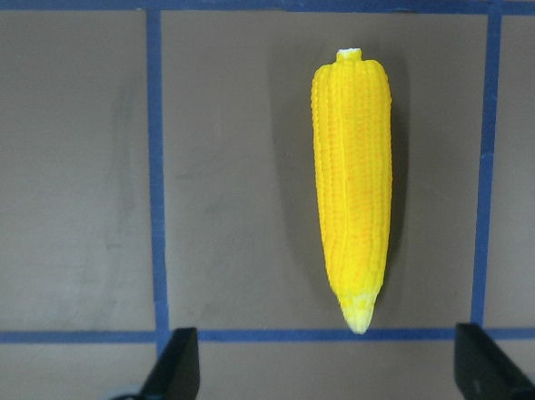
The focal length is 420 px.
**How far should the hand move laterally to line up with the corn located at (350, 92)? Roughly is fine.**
2cm to the right, more or less.

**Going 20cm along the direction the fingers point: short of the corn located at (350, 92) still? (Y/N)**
N

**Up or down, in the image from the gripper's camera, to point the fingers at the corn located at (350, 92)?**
It's up.

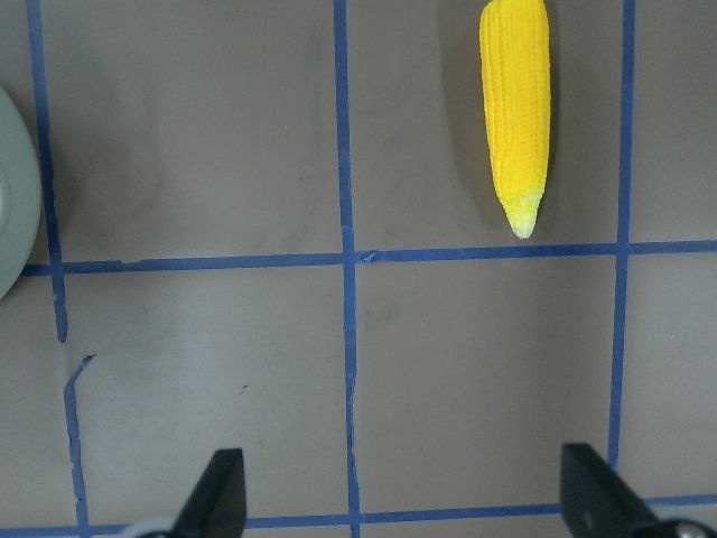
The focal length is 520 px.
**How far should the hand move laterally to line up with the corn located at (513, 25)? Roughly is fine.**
10cm to the right, more or less.

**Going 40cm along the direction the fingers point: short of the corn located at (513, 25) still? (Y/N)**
N

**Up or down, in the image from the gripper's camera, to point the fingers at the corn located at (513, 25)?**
It's up.

